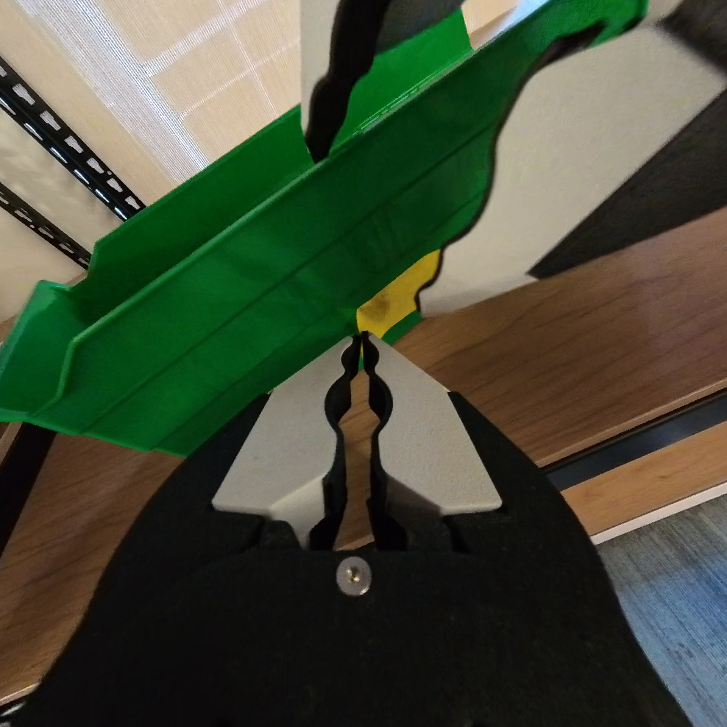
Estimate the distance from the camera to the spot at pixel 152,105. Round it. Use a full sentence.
From where the picture was taken, the spot at pixel 152,105 is about 44 centimetres away.
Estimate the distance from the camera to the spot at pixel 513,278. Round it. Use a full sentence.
From where the picture was taken, the spot at pixel 513,278 is about 8 centimetres away.
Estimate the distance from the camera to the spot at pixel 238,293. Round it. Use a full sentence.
From where the picture was taken, the spot at pixel 238,293 is about 11 centimetres away.
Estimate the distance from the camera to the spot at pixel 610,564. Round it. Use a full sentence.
From where the picture was taken, the spot at pixel 610,564 is about 93 centimetres away.
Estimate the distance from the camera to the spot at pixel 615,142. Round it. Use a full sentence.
From where the picture was taken, the spot at pixel 615,142 is about 5 centimetres away.
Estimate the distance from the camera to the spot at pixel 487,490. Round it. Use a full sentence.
From where the picture was taken, the spot at pixel 487,490 is about 7 centimetres away.
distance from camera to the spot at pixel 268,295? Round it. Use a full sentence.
The range from the camera to the spot at pixel 268,295 is 12 centimetres.
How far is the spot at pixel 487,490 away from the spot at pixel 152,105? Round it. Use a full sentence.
As the crow flies, the spot at pixel 487,490 to the spot at pixel 152,105 is 64 centimetres.
